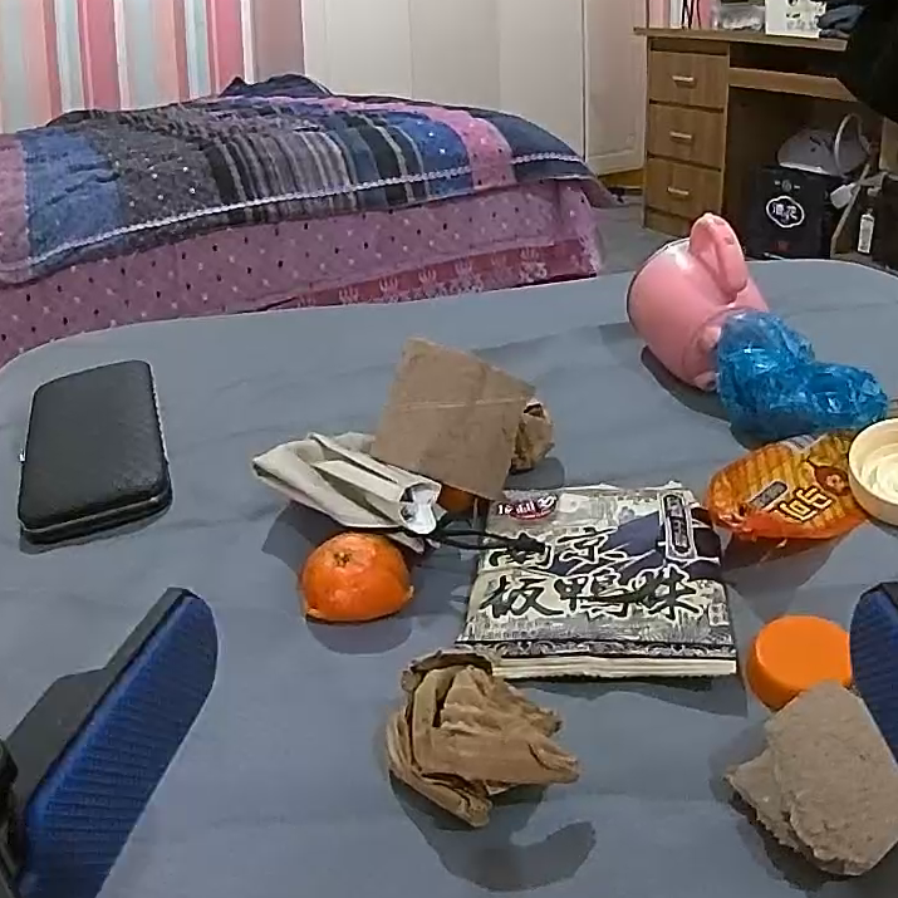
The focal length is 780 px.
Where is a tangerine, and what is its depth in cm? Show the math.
Position in the image: (354, 575)
Edges: (299, 578), (412, 578)
Span in the image = 412 - 299 = 113 px
True span ≈ 4.3 cm
Depth = focal length × true span / span in the image = 780 × 4.3 / 113 = 29.7 cm
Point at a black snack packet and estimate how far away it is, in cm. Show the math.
Position in the image: (599, 582)
Edges: (473, 584), (722, 581)
Span in the image = √((722 - 473)² + (584 - 581)²) = 249 px
True span ≈ 9.5 cm
Depth = focal length × true span / span in the image = 780 × 9.5 / 249 = 29.8 cm
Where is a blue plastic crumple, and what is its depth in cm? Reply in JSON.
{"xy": [794, 384], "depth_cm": 37.9}
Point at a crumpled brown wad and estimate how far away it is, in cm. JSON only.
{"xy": [476, 739], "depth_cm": 19.6}
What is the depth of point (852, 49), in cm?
184.0
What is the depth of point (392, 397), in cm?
33.1
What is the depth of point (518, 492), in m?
0.349
